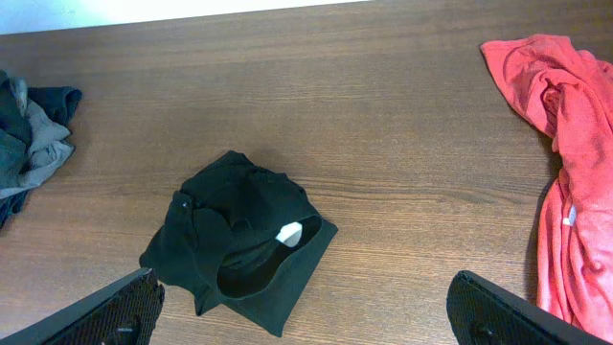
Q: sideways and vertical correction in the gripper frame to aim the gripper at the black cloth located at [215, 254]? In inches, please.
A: left: 3.9, down: 6.2
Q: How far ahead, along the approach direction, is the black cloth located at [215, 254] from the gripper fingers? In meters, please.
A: 0.205
